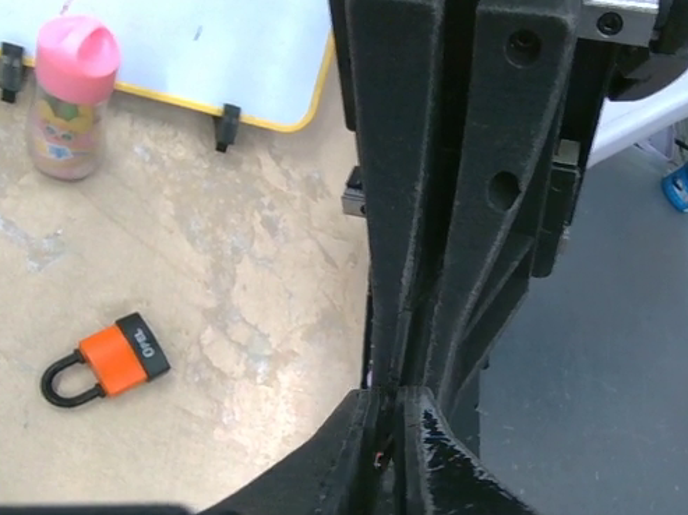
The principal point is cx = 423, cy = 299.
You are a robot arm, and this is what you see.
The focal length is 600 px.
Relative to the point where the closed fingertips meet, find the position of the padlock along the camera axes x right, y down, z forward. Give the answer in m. -0.190, 0.010, 0.241
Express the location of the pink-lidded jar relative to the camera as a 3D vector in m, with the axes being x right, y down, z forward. -0.194, -0.137, 0.335
